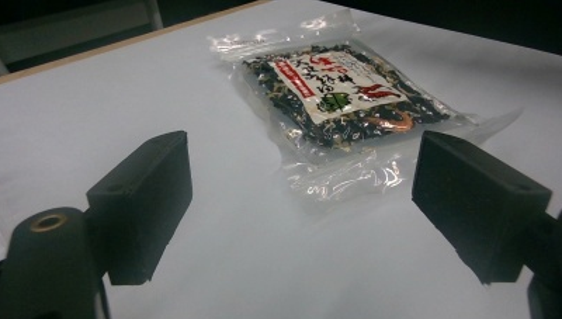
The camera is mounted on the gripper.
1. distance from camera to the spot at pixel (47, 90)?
That's 33.0 cm.
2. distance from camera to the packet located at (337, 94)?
That's 28.6 cm.
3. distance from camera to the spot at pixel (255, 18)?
That's 50.4 cm.
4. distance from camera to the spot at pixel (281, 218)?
That's 20.2 cm.
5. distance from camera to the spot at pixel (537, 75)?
That's 35.9 cm.
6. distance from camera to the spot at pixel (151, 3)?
That's 162.6 cm.
